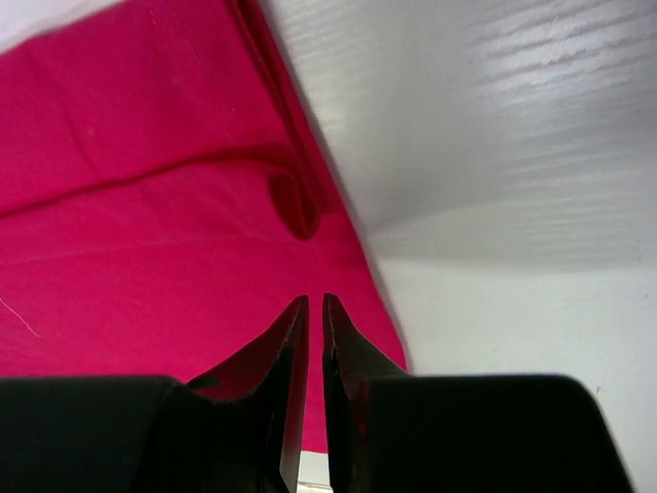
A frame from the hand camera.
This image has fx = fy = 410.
### Depth order question: does pixel (245, 254) come after pixel (167, 74) going away from the camera?
yep

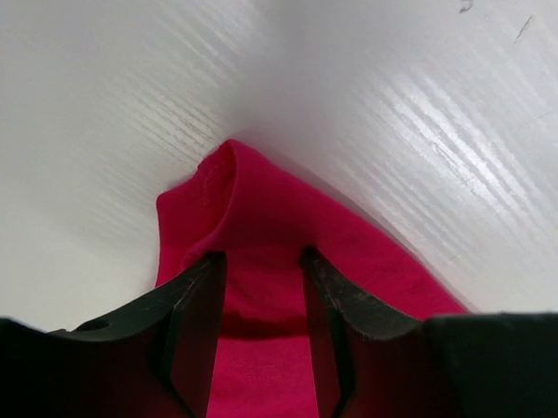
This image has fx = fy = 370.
### Depth order question: does pixel (547, 138) come after pixel (339, 417) going away from the camera?
yep

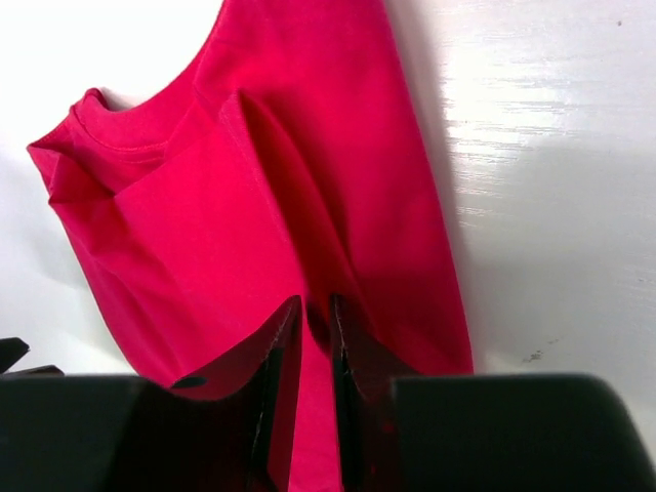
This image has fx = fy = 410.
### Depth order question: does pixel (598, 326) come after pixel (39, 180) going away from the camera?
nope

